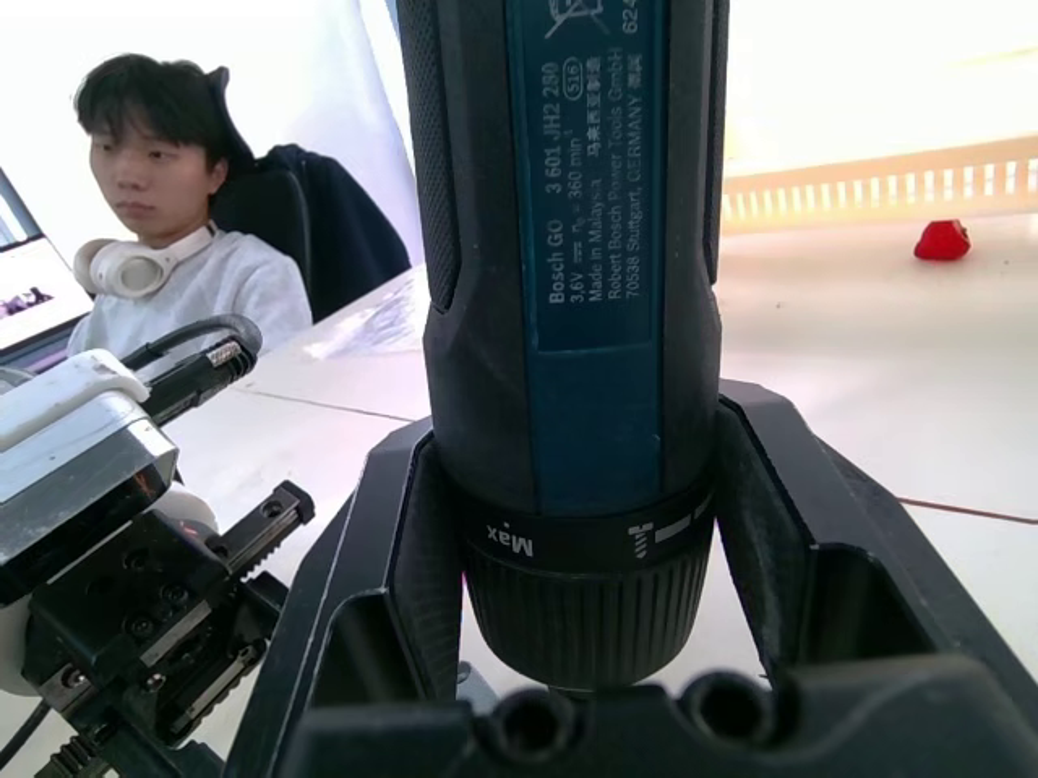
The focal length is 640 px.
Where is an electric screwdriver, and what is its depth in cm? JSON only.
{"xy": [568, 117], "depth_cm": 5.9}
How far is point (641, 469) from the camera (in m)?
0.07
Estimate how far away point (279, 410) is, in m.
0.50
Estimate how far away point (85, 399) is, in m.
0.11
